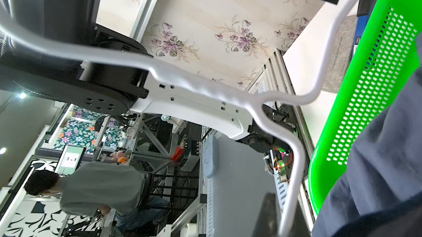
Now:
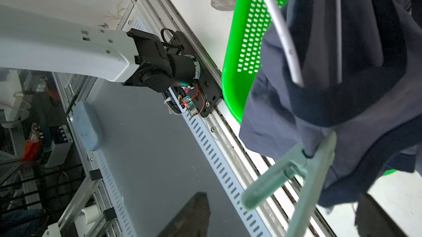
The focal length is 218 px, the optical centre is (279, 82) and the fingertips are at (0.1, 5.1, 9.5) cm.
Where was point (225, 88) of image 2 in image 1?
[311, 174]
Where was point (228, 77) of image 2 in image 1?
[316, 165]
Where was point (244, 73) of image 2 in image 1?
[332, 162]
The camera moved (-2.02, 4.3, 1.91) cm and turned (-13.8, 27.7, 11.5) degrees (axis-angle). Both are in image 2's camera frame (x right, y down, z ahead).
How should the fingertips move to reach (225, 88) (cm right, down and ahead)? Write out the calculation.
Match in image 1: (311, 174)
Lens distortion: small, but non-square pixels can throw off triangulation
Depth ≈ 32.4 cm
Right of the camera = (x - centre x) · depth / focal length = (225 - 279) · 32.4 / 218 = -8.0 cm
Down from the camera = (y - centre y) · depth / focal length = (88 - 82) · 32.4 / 218 = 0.9 cm
From the fingertips = (right, down, depth) - fingertips = (-8.0, 0.9, 32.4) - (0.1, 5.1, 9.5) = (-8.1, -4.2, 22.9) cm
Would closing now pinch that exact spot? no
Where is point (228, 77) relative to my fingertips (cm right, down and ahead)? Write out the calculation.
Match in image 1: (316, 165)
Lens distortion: small, but non-square pixels can throw off triangulation
Depth ≈ 32.5 cm
Right of the camera = (x - centre x) · depth / focal length = (228 - 279) · 32.5 / 218 = -7.6 cm
Down from the camera = (y - centre y) · depth / focal length = (77 - 82) · 32.5 / 218 = -0.7 cm
From the fingertips = (right, down, depth) - fingertips = (-7.6, -0.7, 32.5) - (0.1, 5.1, 9.5) = (-7.7, -5.8, 23.0) cm
Would closing now pinch that exact spot? no
